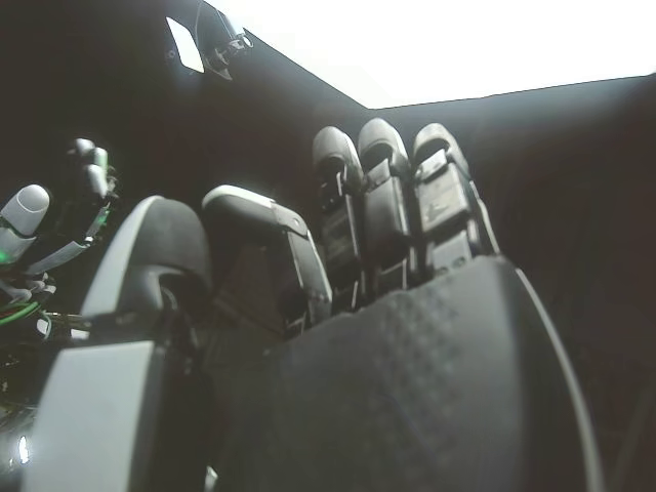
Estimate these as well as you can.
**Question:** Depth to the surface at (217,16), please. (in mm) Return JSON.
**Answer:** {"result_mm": 506}

